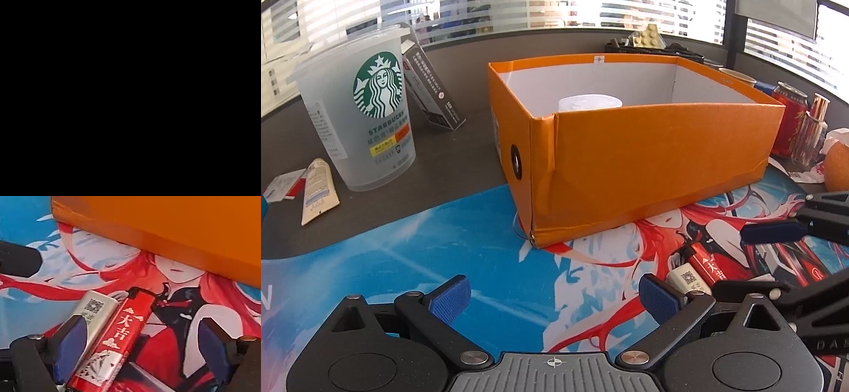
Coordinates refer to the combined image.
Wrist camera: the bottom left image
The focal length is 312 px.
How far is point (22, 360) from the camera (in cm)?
7.6
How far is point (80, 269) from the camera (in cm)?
22.3
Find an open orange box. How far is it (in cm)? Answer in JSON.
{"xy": [214, 203], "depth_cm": 18.3}
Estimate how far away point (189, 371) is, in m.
0.162
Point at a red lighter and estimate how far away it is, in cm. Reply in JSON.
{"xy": [117, 344], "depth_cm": 15.4}
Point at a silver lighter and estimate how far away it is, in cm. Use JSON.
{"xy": [94, 311], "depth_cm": 17.1}
